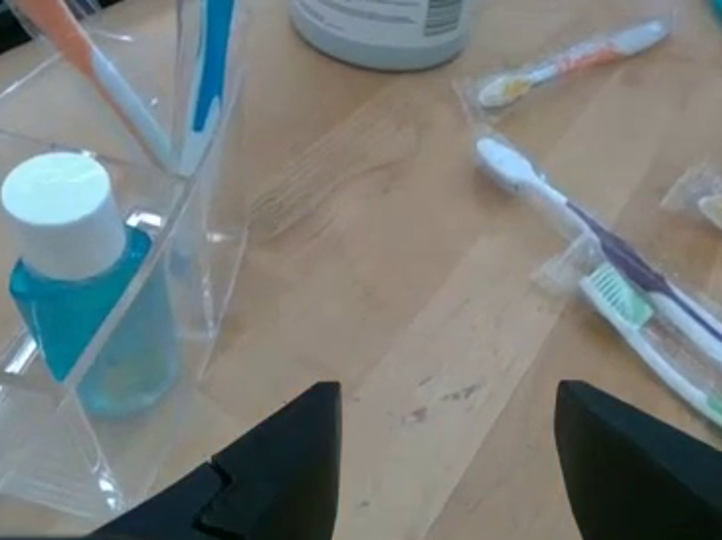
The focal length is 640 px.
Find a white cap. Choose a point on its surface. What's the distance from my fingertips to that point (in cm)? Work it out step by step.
Where the fingertips would meet: at (446, 403), depth ≈ 11.0 cm
White cap: at (58, 188), depth ≈ 14.4 cm
Ahead = object depth - fingertip depth = 14.4 - 11.0 = 3.4 cm
Right of the fingertips ≈ -8.5 cm
Down from the fingertips ≈ -4.2 cm
Total distance = √(ahead² + right² + down²) = √(3.4² + (-8.5)² + (-4.2)²) = 10.1 cm
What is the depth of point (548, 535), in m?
0.20
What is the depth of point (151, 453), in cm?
20.2
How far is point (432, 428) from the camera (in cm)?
22.1
